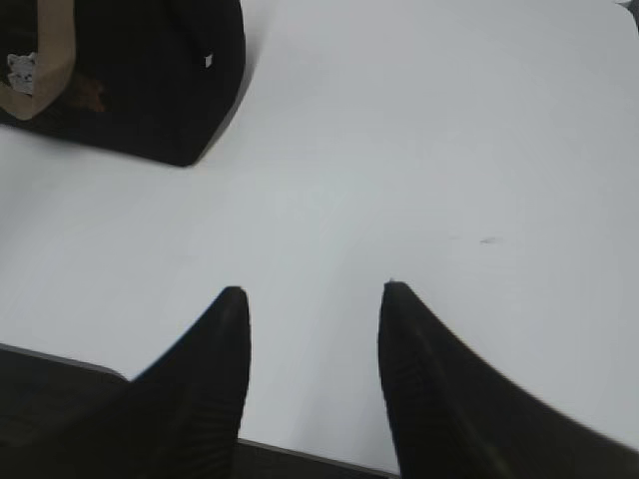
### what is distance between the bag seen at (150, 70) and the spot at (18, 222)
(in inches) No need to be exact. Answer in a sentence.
Going straight from the bag seen at (150, 70) to the spot at (18, 222) covers 6 inches.

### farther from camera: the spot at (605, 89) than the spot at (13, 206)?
yes

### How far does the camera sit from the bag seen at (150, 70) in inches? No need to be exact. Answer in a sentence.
Measured from the camera, the bag seen at (150, 70) is 13 inches away.

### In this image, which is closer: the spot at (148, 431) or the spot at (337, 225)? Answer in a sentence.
Between the spot at (148, 431) and the spot at (337, 225), the lens is nearest to the spot at (148, 431).

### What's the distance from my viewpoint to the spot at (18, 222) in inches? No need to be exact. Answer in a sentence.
The camera is separated from the spot at (18, 222) by 15 inches.

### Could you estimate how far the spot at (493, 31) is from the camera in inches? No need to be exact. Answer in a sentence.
The spot at (493, 31) sits 22 inches from the camera.

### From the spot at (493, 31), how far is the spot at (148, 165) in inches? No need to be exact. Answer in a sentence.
Taking depth into account, the spot at (493, 31) and the spot at (148, 165) are 16 inches apart.

